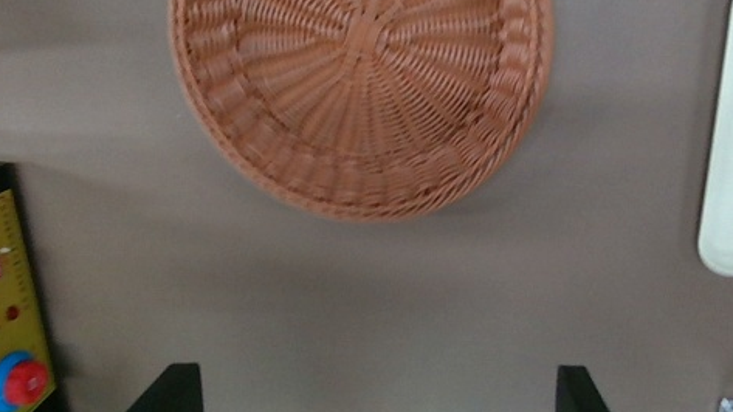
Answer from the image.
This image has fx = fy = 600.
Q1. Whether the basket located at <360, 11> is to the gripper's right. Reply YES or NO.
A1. NO.

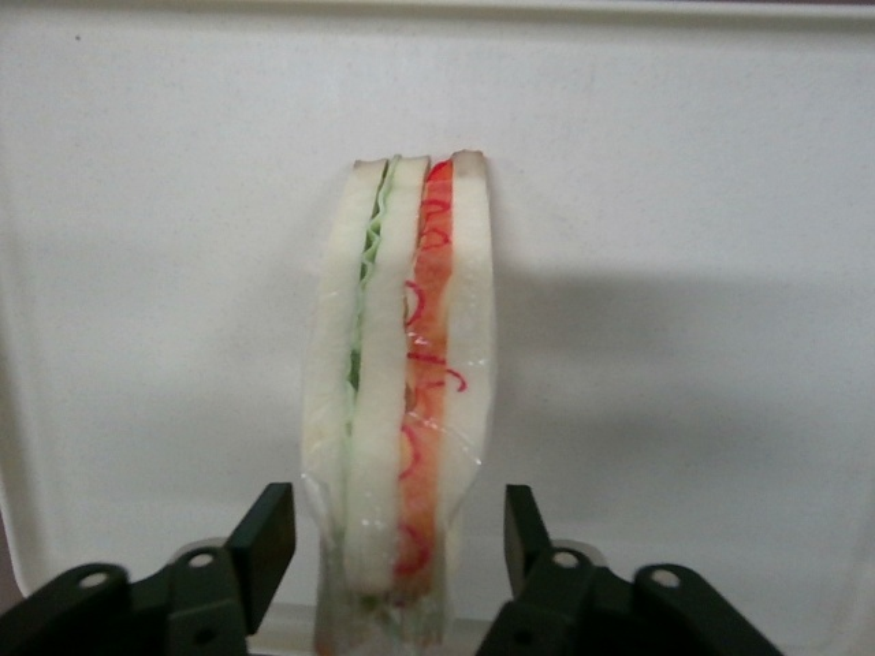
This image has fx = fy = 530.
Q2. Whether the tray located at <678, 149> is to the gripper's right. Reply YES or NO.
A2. YES.

